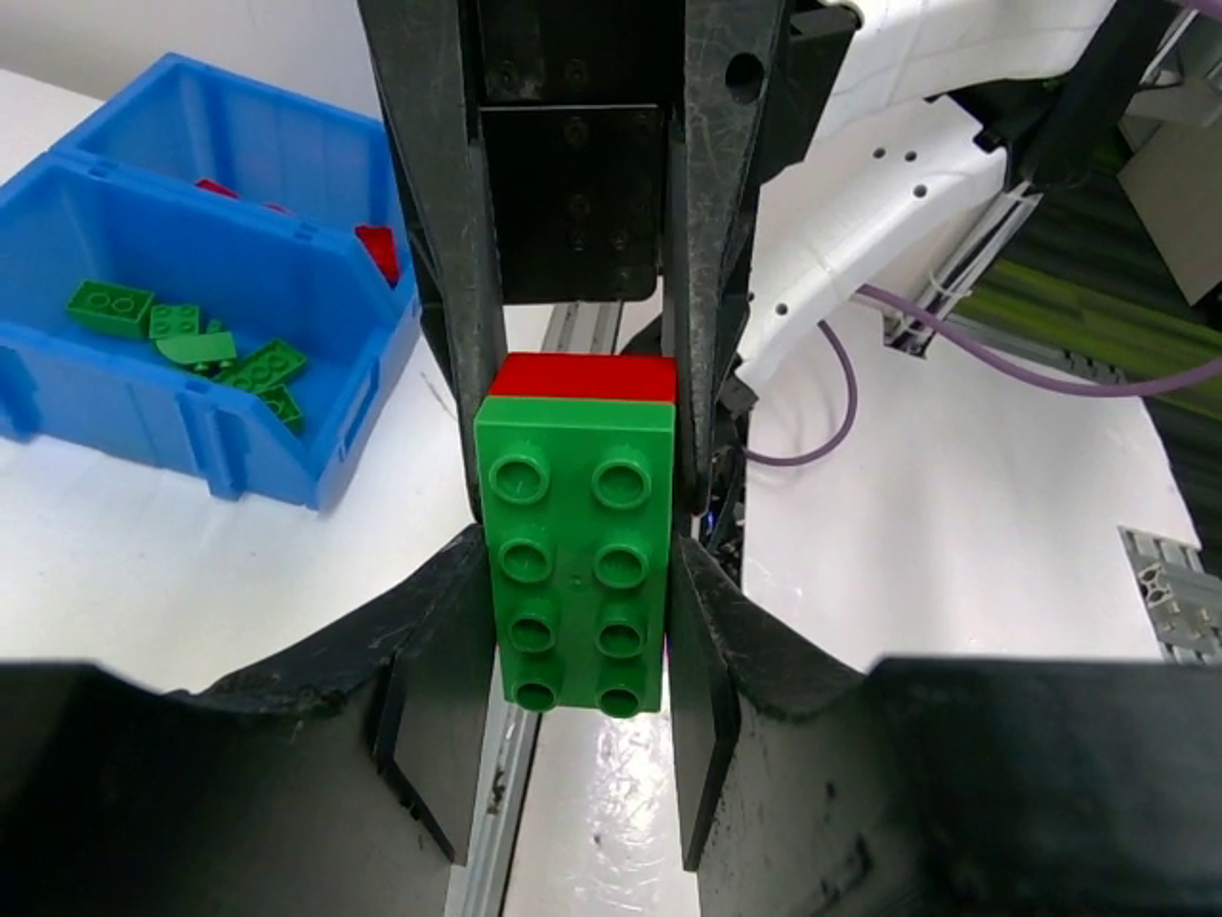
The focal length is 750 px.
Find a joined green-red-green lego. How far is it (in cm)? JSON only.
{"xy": [575, 469], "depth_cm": 12.0}
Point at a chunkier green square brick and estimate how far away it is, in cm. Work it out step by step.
Pixel: (111, 310)
Endpoints: (70, 301), (147, 316)
Size in the image = sqrt((147 - 70)^2 + (316 - 301)^2) = 78 px
Actual size: about 5.4 cm
Depth = focal length * actual size / size in the image = 750 * 5.4 / 78 = 51.9 cm
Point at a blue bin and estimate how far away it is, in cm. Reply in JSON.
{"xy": [104, 209], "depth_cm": 49.5}
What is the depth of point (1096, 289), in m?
2.746
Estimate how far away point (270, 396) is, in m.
0.530
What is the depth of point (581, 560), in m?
0.129
